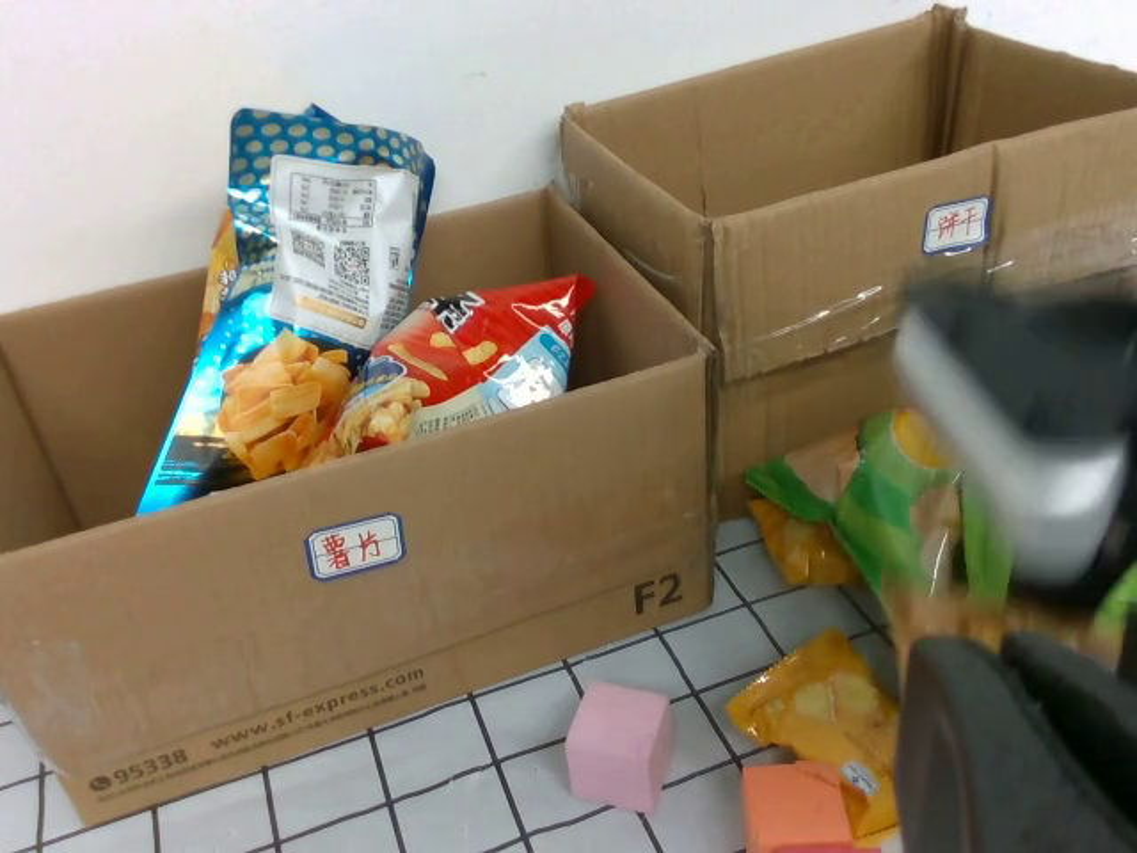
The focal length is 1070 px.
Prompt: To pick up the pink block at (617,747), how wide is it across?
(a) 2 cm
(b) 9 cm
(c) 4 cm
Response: (c) 4 cm

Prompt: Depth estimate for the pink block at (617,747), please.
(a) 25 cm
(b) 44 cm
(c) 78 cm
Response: (b) 44 cm

